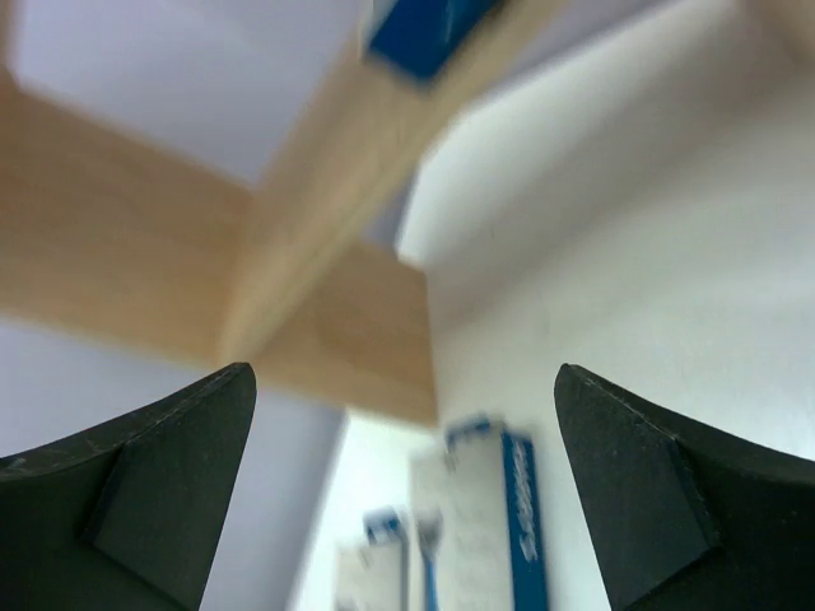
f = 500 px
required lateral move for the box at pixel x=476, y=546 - right
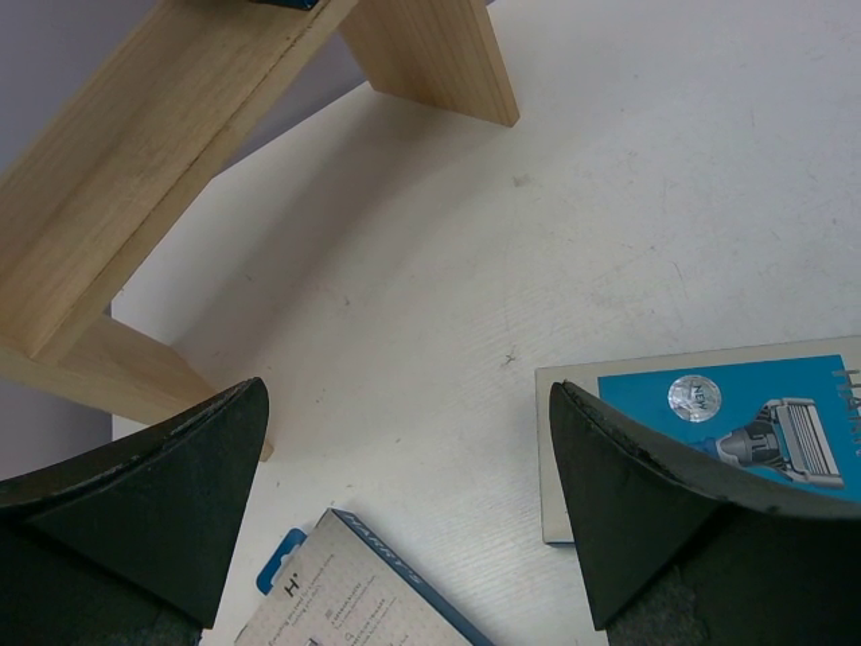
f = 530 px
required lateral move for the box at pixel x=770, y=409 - right
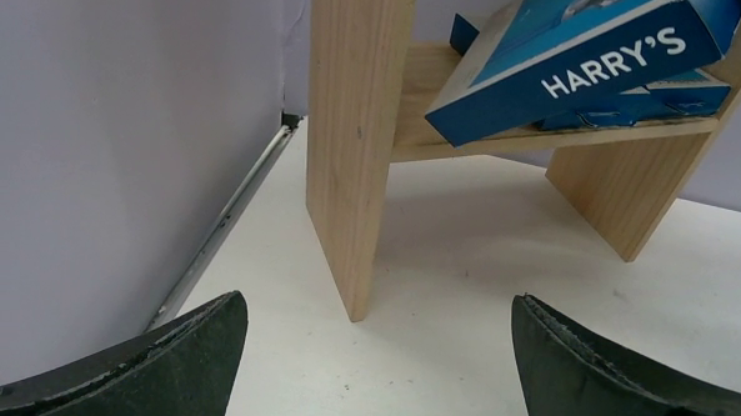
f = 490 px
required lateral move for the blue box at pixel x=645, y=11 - right
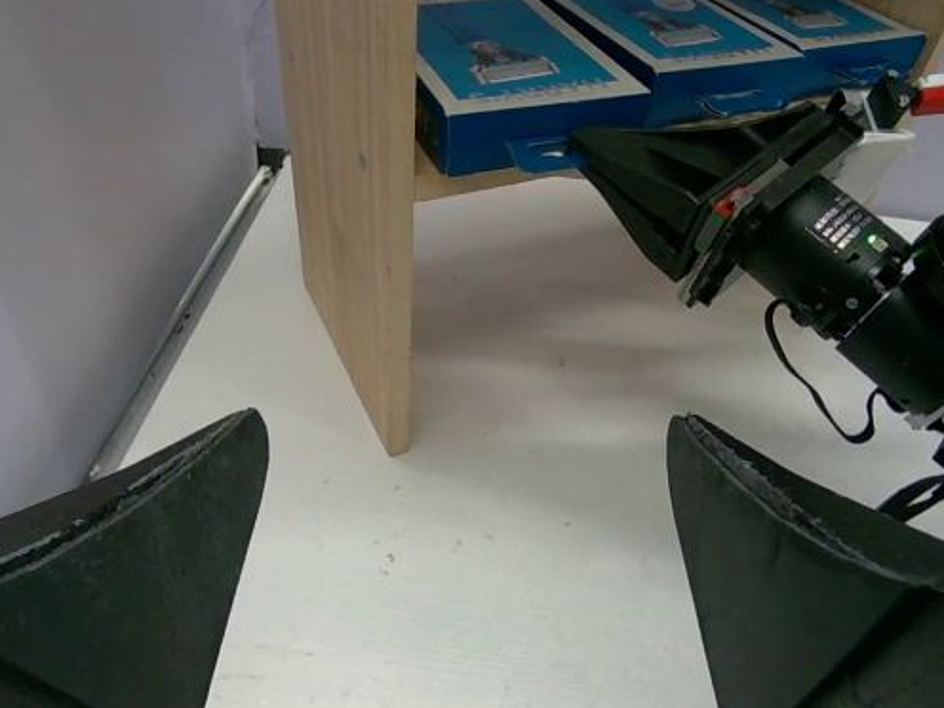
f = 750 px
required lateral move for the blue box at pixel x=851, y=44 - right
